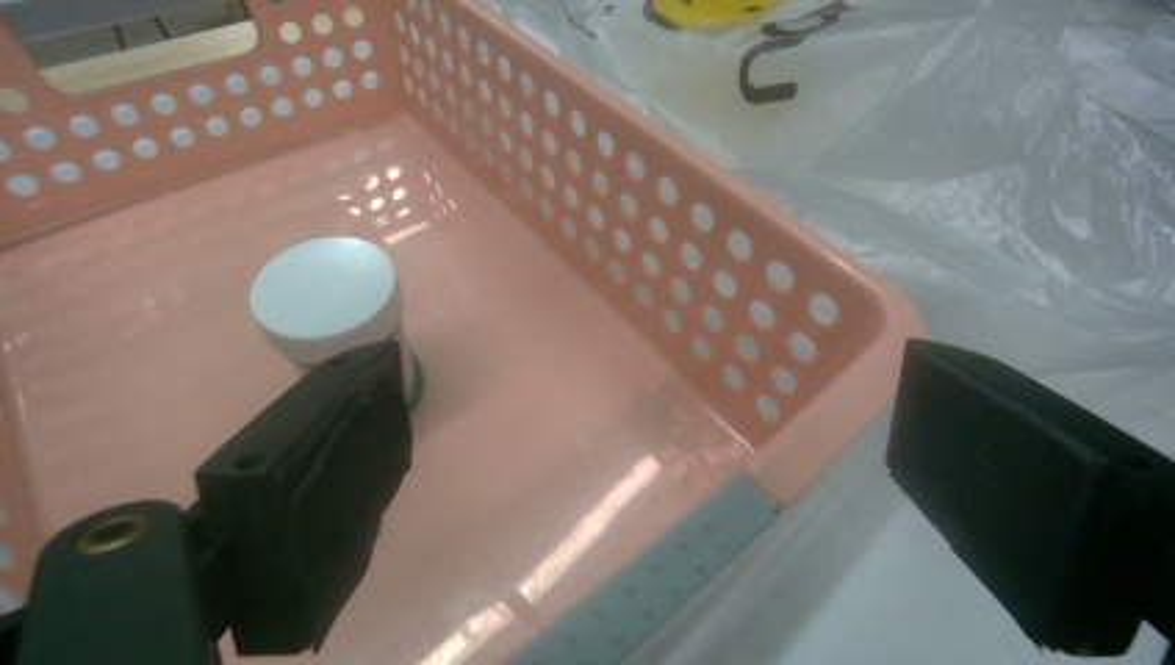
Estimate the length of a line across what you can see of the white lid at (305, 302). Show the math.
Real size ≈ 3.9 cm
Edge pixels: (255, 320), (394, 273)
Size in pixels = √((394 - 255)² + (320 - 273)²) = 147 px
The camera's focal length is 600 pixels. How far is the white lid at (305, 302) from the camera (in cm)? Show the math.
Depth = focal length × real size / size in pixels = 600 × 3.9 / 147 = 15.9 cm
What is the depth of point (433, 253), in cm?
26.0
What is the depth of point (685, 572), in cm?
10.1
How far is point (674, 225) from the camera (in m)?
0.19
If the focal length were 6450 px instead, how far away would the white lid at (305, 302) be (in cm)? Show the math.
Depth = focal length × real size / size in pixels = 6450 × 3.9 / 147 = 171.1 cm
